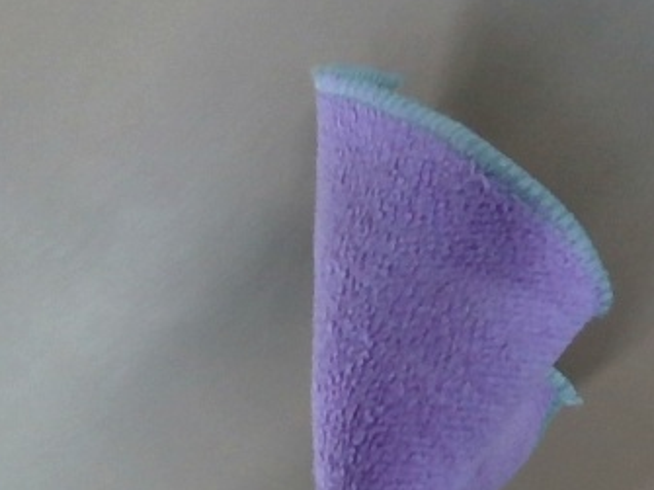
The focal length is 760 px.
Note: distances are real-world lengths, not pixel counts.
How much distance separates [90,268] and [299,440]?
0.12 m

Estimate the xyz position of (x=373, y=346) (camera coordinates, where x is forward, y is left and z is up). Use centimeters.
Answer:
(15.2, -1.0, -2.1)

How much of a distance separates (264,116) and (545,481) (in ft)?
0.65

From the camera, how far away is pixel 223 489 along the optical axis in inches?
14.64

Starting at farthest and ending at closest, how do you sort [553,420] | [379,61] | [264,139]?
[553,420] → [264,139] → [379,61]

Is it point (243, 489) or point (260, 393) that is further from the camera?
point (243, 489)

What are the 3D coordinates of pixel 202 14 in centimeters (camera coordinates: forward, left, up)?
(27.5, 4.2, 7.9)

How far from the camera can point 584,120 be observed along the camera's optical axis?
0.26m

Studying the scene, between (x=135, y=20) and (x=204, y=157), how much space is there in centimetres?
5.3

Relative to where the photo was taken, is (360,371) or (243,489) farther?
(243,489)

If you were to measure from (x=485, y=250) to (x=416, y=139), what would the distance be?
28mm

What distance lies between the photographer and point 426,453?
0.14m

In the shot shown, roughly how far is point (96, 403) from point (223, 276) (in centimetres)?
10.1

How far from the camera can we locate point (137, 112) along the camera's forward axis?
0.30 metres

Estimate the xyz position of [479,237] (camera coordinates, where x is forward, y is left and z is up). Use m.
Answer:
(0.158, -0.032, 0.002)

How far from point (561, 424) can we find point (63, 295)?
0.732 feet

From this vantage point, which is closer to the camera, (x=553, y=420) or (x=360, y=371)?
(x=360, y=371)

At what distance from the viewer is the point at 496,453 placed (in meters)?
0.17

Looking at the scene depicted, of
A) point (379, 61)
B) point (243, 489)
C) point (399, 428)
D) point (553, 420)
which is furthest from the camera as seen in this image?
point (243, 489)

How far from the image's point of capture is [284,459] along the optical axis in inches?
13.99

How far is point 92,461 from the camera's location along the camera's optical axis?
1.255ft

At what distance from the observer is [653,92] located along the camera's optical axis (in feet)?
0.82

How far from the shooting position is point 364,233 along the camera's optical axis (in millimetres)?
162
